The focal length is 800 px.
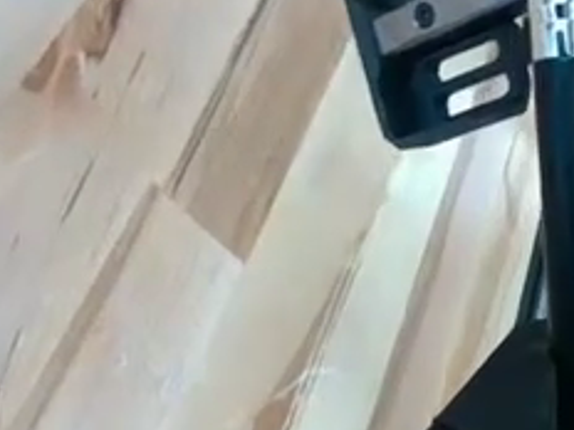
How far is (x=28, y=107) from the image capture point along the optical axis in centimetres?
22.3

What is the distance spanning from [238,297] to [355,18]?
0.359ft

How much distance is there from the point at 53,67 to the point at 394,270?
6.39 inches

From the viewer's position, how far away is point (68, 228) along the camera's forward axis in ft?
0.749

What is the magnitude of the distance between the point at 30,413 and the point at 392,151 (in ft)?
0.592

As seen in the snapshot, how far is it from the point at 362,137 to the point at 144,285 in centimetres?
12.0

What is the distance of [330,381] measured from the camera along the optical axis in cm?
30.2

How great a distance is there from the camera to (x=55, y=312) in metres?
0.224

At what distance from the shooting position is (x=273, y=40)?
0.292 meters

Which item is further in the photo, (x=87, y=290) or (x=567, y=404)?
(x=87, y=290)

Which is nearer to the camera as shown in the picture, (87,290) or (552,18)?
(552,18)

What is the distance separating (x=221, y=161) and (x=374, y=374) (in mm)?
111

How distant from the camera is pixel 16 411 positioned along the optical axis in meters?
0.214

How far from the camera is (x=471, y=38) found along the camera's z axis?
186 millimetres

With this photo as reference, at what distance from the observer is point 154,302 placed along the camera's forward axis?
0.808 ft

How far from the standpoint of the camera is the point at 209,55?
26.9cm

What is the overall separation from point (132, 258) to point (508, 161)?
0.250 meters

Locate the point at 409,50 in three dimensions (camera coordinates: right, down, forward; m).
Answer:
(0.029, -0.039, 0.191)

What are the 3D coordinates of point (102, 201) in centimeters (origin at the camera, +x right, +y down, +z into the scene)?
(-4.8, -0.4, 23.6)

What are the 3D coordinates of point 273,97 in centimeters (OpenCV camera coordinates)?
(-0.3, -4.1, 29.0)

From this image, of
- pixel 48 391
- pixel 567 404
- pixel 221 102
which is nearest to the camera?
pixel 567 404

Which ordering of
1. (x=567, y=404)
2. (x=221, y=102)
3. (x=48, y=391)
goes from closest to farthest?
(x=567, y=404) → (x=48, y=391) → (x=221, y=102)
